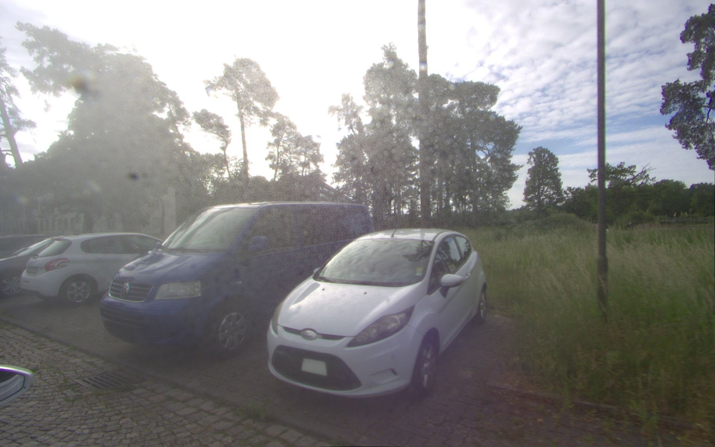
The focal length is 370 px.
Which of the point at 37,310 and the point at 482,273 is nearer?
the point at 482,273

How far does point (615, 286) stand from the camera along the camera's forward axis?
14.2 feet

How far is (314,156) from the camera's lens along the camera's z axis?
61.7 m

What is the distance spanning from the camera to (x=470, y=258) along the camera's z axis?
203 inches

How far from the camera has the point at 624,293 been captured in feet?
13.5

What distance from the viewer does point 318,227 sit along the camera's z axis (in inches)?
242

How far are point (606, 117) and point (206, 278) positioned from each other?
4.91 m

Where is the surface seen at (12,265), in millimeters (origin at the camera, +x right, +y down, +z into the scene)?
(-8559, 835, 9053)

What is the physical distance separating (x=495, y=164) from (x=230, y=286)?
4494 cm

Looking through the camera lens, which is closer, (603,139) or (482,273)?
(603,139)

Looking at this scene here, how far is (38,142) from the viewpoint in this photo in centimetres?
3507

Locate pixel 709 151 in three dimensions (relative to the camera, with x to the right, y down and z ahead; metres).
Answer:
(33.21, -7.16, 34.48)

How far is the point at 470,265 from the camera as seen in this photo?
16.1 feet

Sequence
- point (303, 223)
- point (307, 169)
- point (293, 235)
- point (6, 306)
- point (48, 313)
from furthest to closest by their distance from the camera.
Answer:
point (307, 169)
point (6, 306)
point (48, 313)
point (303, 223)
point (293, 235)

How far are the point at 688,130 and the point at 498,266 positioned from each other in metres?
40.4

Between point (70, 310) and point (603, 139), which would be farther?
point (70, 310)

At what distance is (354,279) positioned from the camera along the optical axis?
4.07 metres

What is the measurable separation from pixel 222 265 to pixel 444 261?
283 centimetres

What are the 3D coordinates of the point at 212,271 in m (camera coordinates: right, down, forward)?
(-1.71, 0.46, 4.30)

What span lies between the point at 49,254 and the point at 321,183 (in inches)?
2174

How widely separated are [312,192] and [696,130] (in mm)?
47721

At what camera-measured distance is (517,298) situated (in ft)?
20.7

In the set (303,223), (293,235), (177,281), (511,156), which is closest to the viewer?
(177,281)
